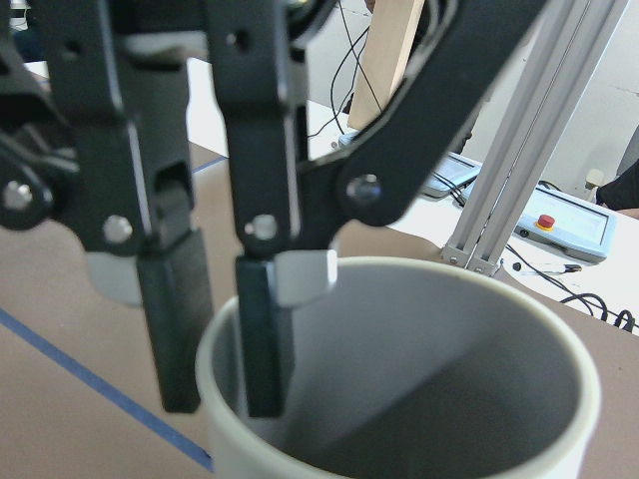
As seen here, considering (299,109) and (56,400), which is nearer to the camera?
(299,109)

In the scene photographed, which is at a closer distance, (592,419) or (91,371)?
(592,419)

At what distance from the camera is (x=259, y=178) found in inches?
3.54

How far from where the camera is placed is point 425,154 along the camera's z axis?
8.5 centimetres

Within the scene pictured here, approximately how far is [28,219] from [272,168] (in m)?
0.052

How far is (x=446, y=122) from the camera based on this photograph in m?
0.082

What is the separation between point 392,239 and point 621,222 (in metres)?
0.751

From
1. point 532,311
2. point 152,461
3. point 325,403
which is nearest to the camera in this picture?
point 532,311

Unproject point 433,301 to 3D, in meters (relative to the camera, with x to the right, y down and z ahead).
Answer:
(0.035, 0.020, 0.141)

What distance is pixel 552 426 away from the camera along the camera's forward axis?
11.2cm

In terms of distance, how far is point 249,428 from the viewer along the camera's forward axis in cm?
13.7

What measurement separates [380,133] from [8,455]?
0.346m

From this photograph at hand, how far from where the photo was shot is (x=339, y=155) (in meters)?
0.091

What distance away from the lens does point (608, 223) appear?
981 millimetres

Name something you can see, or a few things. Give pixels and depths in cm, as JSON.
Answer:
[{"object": "cup", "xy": [419, 318], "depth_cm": 14.4}]

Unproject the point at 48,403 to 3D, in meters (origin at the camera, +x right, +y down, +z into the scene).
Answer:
(-0.199, 0.121, 0.336)

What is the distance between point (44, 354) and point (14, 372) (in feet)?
0.079

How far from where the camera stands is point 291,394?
0.149 metres
